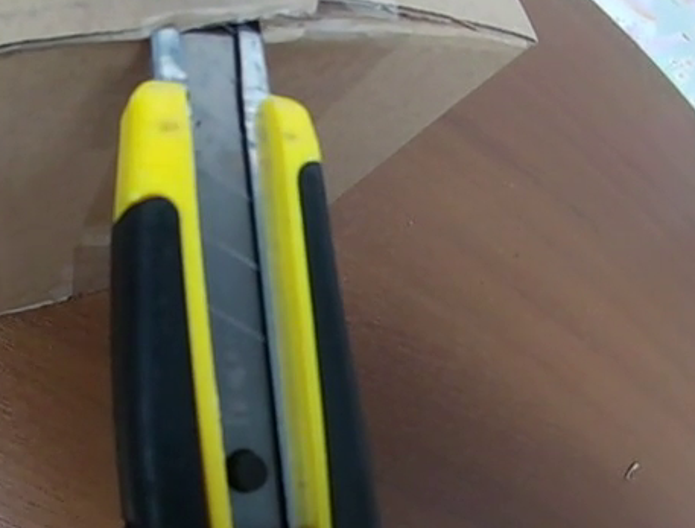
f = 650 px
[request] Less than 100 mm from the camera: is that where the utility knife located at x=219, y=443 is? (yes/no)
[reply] Yes
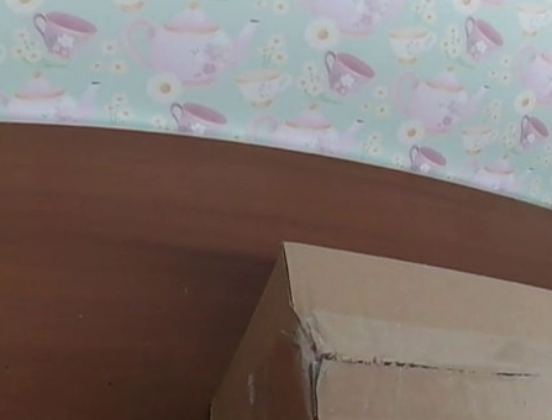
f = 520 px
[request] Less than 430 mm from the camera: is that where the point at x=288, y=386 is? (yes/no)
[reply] Yes
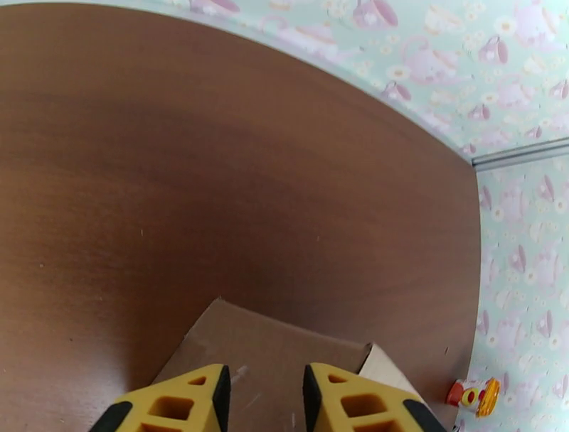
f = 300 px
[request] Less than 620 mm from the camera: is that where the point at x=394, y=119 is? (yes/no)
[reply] Yes
